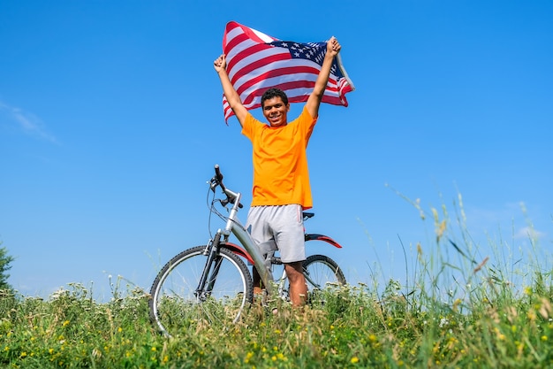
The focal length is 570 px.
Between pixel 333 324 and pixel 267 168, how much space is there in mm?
1801

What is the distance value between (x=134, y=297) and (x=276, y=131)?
2.65 m

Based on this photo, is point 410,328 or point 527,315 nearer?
point 527,315

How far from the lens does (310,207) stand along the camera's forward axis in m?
6.23

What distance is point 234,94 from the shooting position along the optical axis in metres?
7.04

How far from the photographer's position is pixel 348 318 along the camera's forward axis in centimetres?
577

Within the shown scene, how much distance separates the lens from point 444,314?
13.9 ft

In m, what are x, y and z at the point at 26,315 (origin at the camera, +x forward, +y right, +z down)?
(7.89, -3.47, 1.81)

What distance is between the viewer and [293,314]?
536 cm

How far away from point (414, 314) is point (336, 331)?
3.67 feet

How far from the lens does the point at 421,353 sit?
11.4ft

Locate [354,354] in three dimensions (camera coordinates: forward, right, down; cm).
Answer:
(397, 55, 119)

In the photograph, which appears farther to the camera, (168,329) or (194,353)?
(168,329)

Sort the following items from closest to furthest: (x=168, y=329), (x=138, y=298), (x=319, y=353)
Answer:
(x=319, y=353) → (x=168, y=329) → (x=138, y=298)

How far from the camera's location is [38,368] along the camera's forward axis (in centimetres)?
521

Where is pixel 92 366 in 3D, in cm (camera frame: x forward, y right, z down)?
(465, -151, 149)

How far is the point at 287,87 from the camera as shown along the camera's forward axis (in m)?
8.16

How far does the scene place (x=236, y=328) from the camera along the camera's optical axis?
5191mm

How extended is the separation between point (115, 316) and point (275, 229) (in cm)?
221

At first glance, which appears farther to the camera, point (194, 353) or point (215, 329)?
point (215, 329)

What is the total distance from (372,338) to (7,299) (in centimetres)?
667

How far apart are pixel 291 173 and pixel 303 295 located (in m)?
1.30

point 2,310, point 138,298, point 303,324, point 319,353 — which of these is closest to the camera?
point 319,353
